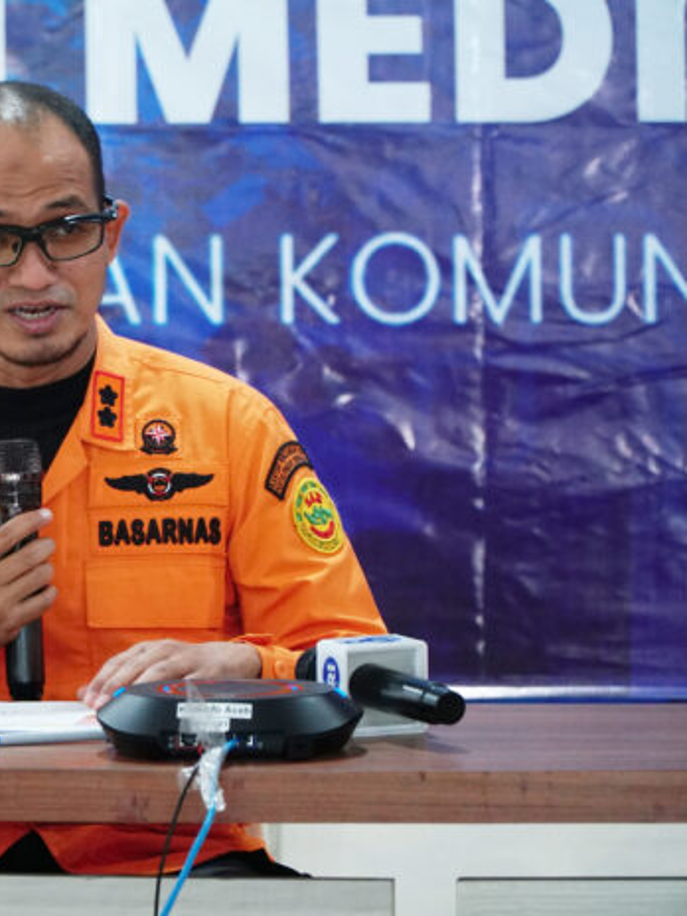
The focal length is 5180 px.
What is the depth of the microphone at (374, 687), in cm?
431.0
